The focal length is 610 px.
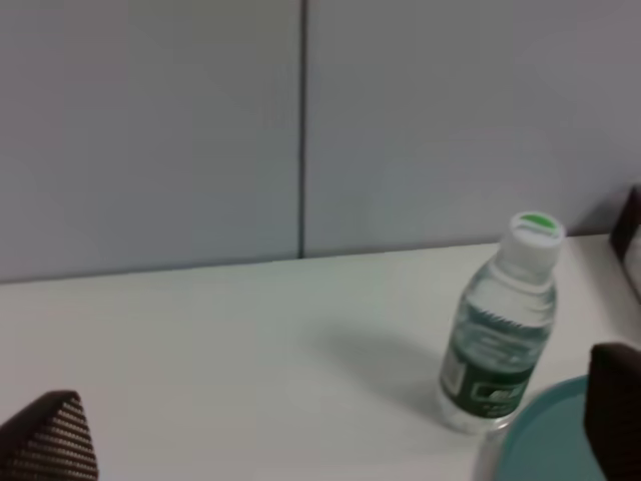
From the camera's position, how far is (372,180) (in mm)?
551

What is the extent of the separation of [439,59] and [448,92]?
0.032 meters

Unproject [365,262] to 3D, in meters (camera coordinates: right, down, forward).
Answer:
(0.037, 0.018, 0.584)

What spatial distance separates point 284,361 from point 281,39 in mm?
246

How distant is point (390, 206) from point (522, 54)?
17.4cm

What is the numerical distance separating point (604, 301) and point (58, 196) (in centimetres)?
50.4

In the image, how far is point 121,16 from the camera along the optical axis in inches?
16.28

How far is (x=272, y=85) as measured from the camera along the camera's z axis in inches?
18.45

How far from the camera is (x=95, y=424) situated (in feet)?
1.425

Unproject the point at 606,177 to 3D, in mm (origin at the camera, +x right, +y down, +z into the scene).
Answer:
(271, -63, 594)

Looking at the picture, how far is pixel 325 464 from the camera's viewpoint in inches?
16.43

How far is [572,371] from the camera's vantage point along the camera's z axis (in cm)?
50.7

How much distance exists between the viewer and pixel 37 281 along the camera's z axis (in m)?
0.551

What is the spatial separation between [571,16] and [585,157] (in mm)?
151

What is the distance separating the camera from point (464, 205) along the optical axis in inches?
23.23

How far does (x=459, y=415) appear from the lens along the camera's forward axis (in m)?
0.440

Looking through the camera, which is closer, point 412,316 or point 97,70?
point 97,70

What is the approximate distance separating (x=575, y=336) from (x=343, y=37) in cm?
32.3

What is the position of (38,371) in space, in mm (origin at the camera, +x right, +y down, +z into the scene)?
(-219, 97, 467)
